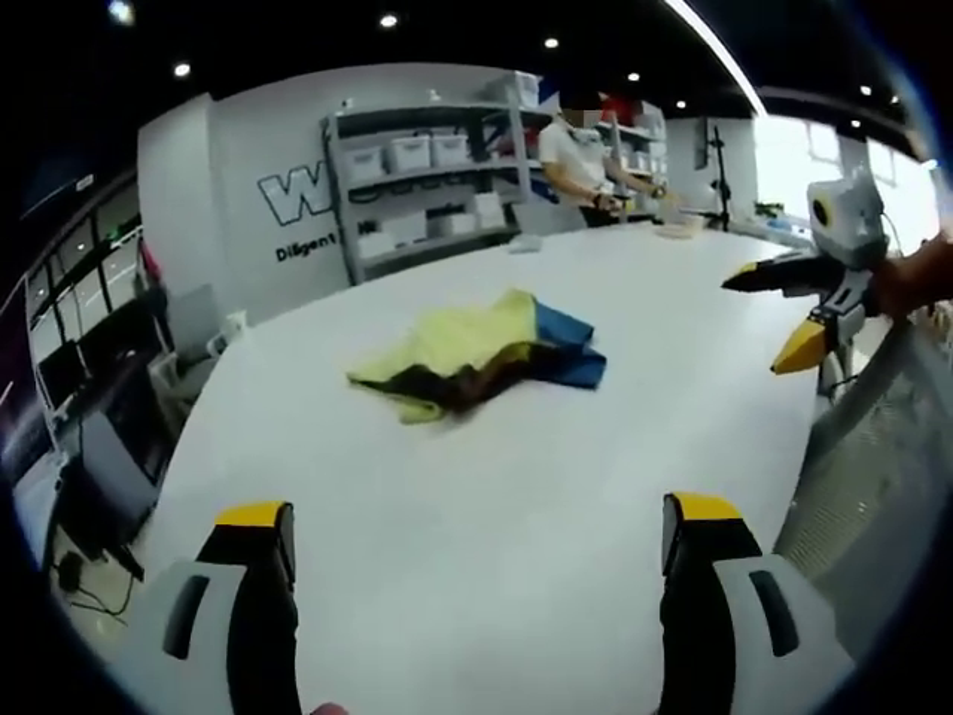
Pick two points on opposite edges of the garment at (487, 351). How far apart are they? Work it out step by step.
Physical size ~ 34.3 cm
Endpoints: (351, 380), (593, 330)
Size in pixels = sqrt((593 - 351)**2 + (380 - 330)**2) = 247 px
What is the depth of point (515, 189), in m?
3.034
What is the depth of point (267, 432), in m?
0.338
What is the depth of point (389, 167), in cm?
194.2
